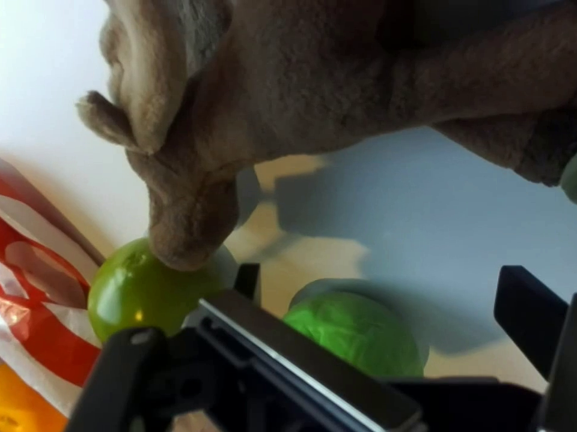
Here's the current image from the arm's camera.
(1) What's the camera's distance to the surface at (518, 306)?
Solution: Approximately 146 mm.
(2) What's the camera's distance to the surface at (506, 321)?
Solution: Approximately 153 mm.
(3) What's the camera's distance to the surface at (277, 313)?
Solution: Approximately 255 mm.
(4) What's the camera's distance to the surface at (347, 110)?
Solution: Approximately 130 mm.
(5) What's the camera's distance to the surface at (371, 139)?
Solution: Approximately 184 mm.
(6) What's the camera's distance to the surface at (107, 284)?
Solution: Approximately 212 mm.
